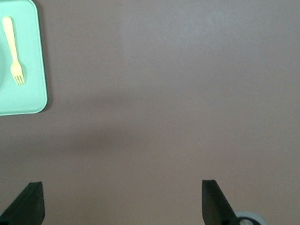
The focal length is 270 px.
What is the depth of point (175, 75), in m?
0.617
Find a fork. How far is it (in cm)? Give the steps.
Pixel: (12, 50)
Edge pixels: (5, 16), (19, 85)
Size in pixels = sqrt((19 - 5)**2 + (85 - 16)**2) = 70 px
Physical size ~ 15.9 cm
Depth = focal length * physical size / size in pixels = 270 * 15.9 / 70 = 61.3 cm
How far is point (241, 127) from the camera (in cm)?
62.6
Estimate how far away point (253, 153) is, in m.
0.633
